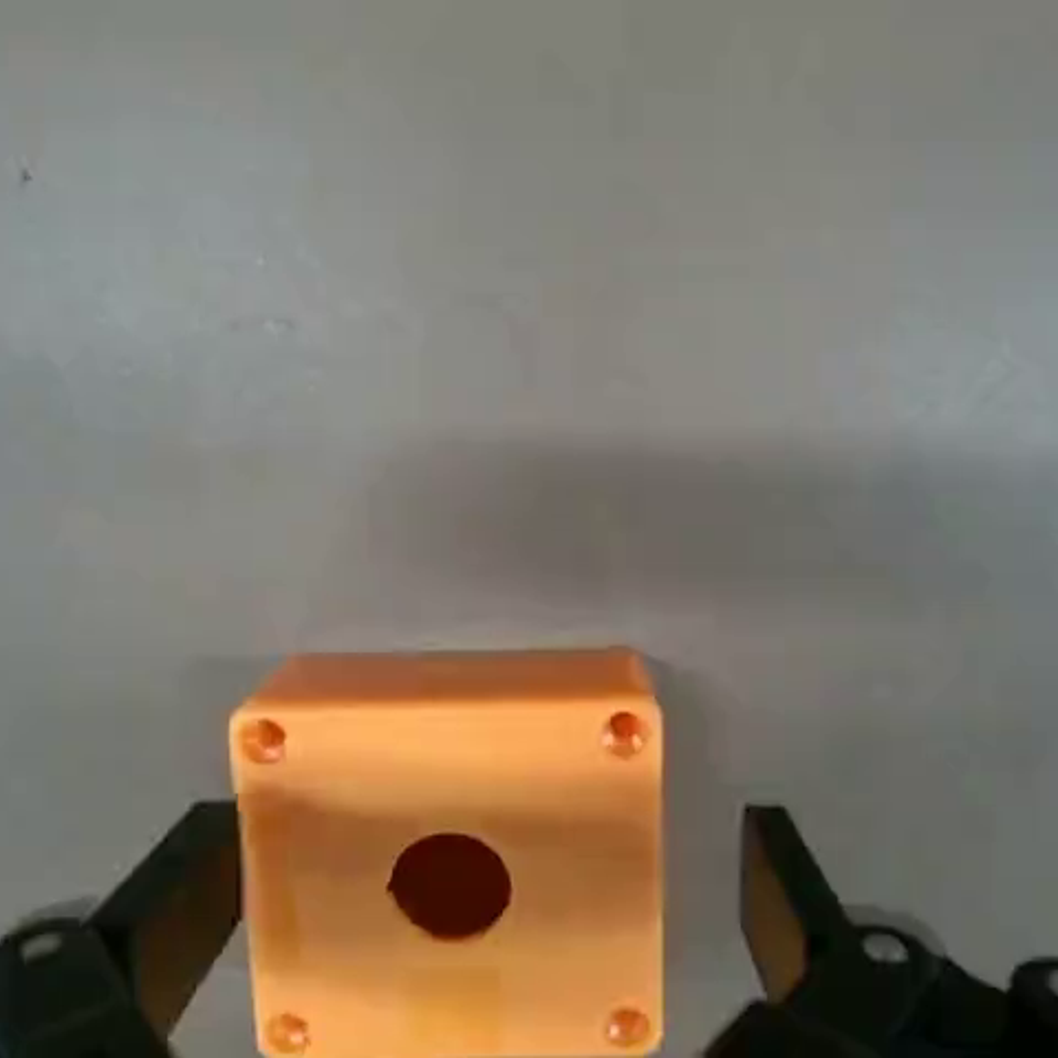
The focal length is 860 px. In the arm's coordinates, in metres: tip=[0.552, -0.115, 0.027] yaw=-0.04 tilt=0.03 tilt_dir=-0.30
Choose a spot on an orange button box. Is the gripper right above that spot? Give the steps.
Orange button box: pixel (450, 849)
Going straight down, the gripper lands at: (496, 818)
Offset right in the image: about -0.008 m
Offset up in the image: about -0.005 m
Image right, in the arm's axes = (cos(yaw), sin(yaw)) = (cos(-0.04), sin(-0.04)) = (0.999, -0.040)
Image up, in the arm's axes = (-sin(yaw), cos(yaw)) = (0.040, 0.999)
Move = offset right * image right + offset up * image up = -0.008 * (0.999, -0.040) + (-0.005) * (0.040, 0.999) = (-0.008, -0.005) m
New position = tip + move = (0.552, -0.115) + (-0.008, -0.005) = (0.544, -0.120) m
Distance to move = sqrt((-0.008)^2 + (-0.005)^2) = 0.009 m
Lined up (within 0.02 m)? 0.009 < 0.02, so yes
